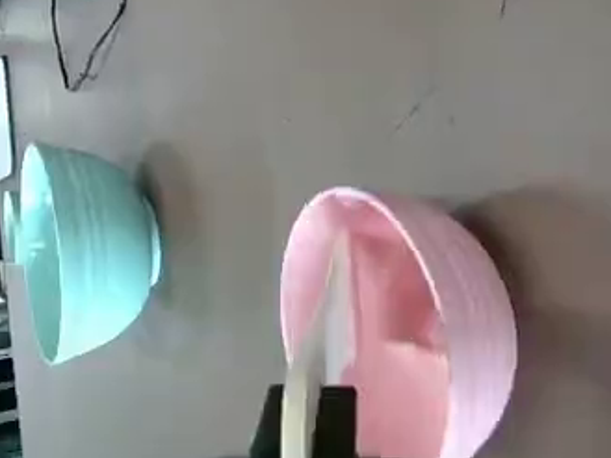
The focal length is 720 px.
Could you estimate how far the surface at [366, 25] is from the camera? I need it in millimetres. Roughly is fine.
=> Roughly 345 mm.
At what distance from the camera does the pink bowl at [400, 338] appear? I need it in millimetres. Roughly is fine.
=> Its depth is about 323 mm.
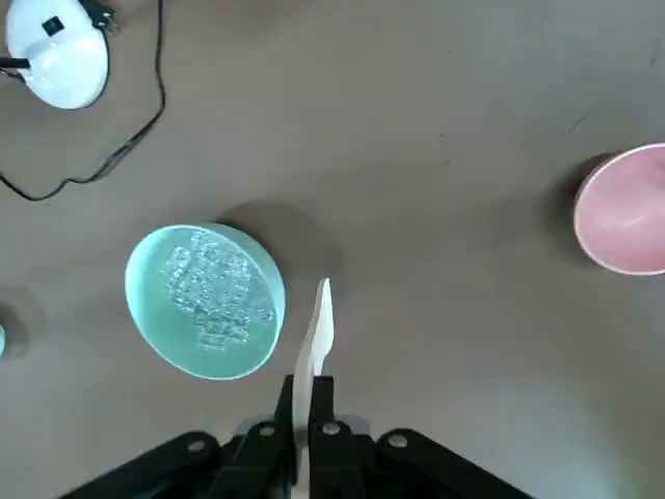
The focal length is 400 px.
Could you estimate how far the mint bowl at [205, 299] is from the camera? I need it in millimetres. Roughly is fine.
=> Roughly 524 mm.
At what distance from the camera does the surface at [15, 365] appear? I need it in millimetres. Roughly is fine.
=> Its depth is about 736 mm.
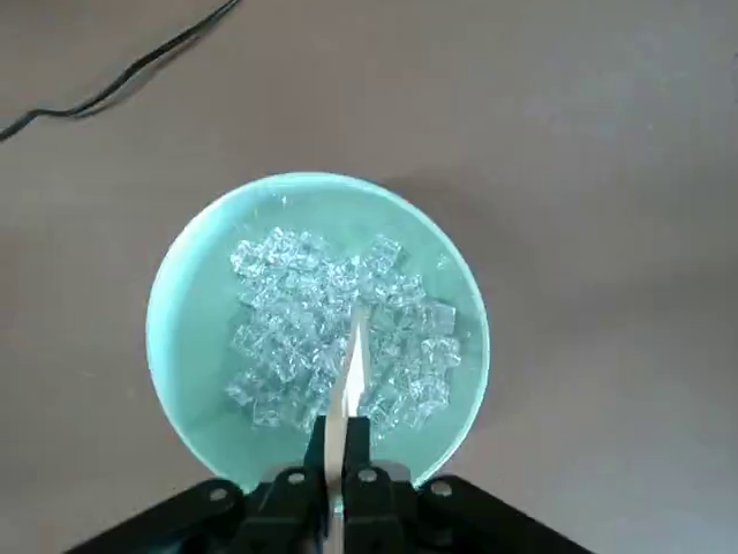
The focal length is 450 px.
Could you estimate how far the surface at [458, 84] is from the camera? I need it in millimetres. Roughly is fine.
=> Roughly 316 mm.
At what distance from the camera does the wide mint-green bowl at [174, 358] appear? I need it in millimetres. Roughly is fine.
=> Its depth is about 271 mm.
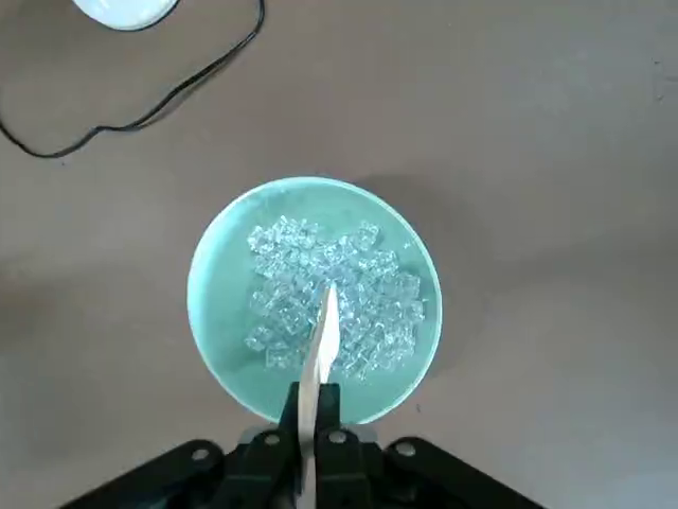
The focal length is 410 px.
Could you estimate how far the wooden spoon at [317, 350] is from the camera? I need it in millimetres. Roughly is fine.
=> Roughly 164 mm.
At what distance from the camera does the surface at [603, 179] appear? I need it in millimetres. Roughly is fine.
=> Its depth is about 348 mm.
